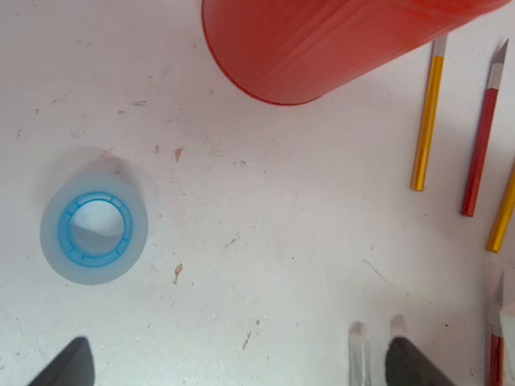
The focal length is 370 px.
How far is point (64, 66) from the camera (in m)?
0.204
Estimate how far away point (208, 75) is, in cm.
22.6
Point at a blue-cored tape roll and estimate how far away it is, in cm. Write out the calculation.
Location: (89, 265)
Edges: (40, 229), (147, 229)
Span in the image = 147 - 40 = 107 px
Real span ≈ 5.0 cm
Depth = focal length * real span / span in the image = 370 * 5.0 / 107 = 17.3 cm
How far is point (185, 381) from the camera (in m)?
0.205
